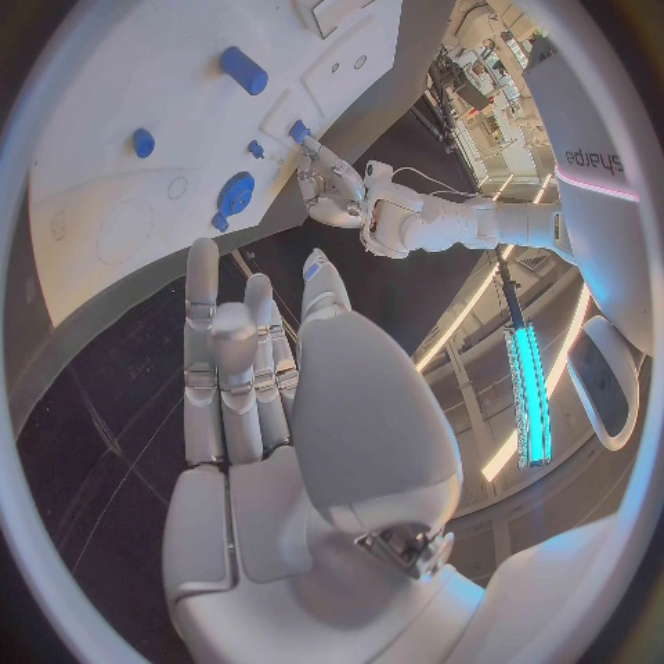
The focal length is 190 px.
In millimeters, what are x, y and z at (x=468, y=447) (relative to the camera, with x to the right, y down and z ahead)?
(1955, 1276, 1927)

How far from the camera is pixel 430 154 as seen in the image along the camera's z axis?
55.3 centimetres

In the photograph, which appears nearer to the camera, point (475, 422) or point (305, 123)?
point (305, 123)

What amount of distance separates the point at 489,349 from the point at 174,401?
3.327 meters

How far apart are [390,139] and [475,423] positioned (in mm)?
2388

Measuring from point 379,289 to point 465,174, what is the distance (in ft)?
2.086

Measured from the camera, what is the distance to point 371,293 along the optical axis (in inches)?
39.87

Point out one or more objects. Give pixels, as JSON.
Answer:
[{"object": "board", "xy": [125, 85]}]

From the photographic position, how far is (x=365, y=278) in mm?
980

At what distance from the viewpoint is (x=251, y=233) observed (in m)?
0.427

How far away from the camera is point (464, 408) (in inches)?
84.58

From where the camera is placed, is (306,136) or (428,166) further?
(428,166)

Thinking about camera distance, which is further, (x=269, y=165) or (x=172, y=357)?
(x=172, y=357)

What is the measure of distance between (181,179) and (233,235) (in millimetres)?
226

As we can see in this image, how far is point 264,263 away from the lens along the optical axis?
99.9 centimetres

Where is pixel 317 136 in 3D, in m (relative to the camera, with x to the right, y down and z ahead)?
(-0.016, -0.294, 0.277)

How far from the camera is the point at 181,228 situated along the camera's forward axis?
7.29 inches

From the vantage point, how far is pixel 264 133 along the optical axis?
0.587ft
